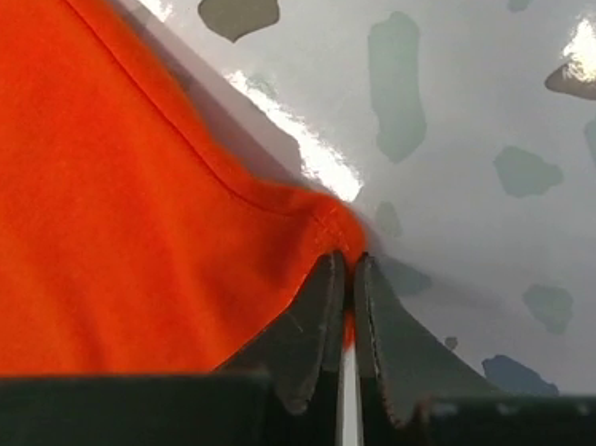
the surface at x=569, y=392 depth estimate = 0.15 m
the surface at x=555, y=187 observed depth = 0.13 m
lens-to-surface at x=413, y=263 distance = 0.15 m
